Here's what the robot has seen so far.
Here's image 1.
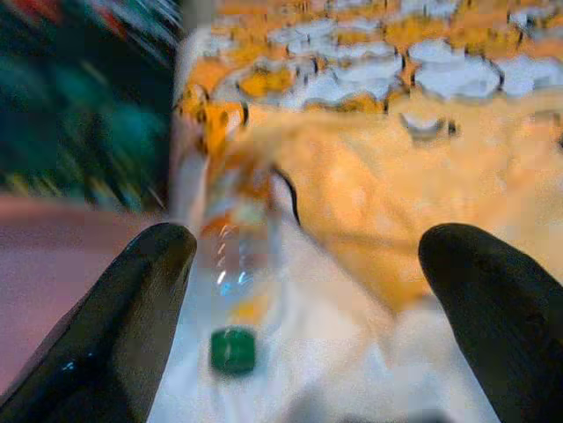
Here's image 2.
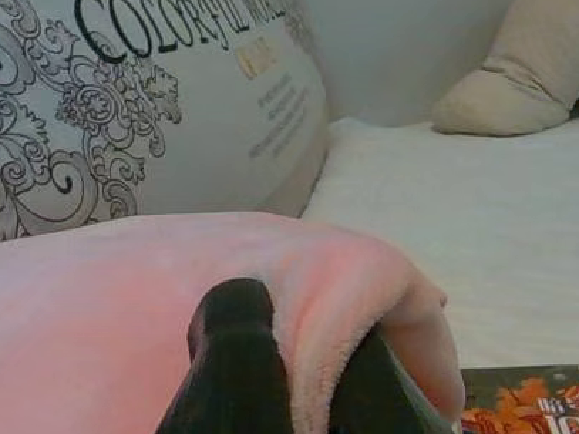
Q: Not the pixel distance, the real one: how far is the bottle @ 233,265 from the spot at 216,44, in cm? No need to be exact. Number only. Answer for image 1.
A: 73
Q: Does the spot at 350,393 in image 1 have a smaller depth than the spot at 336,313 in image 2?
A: No
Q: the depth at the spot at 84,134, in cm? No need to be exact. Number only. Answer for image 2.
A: 42
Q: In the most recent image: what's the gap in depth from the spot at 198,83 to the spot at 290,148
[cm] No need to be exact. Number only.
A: 26
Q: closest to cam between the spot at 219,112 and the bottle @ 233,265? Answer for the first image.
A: bottle @ 233,265
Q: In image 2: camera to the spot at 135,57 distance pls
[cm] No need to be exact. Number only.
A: 52
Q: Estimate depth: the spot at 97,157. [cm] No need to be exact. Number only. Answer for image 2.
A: 42
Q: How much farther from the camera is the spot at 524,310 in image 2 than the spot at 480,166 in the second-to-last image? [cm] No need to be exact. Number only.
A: 31
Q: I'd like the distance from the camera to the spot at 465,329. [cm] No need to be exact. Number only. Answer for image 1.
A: 9
